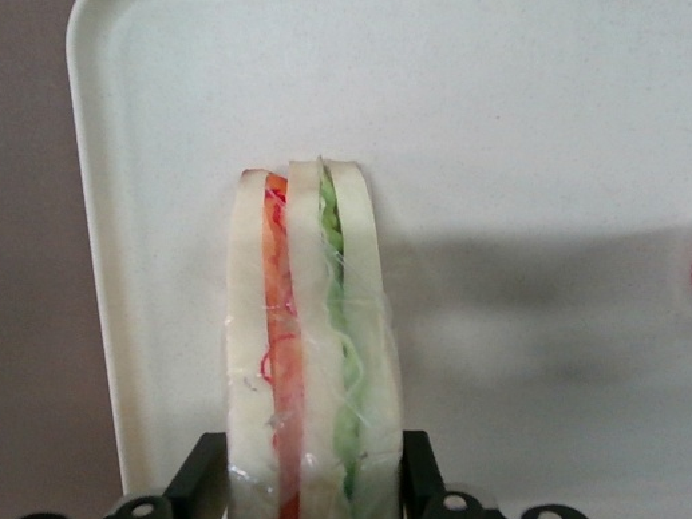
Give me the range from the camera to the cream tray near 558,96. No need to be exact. 7 in
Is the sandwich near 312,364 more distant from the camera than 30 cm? No
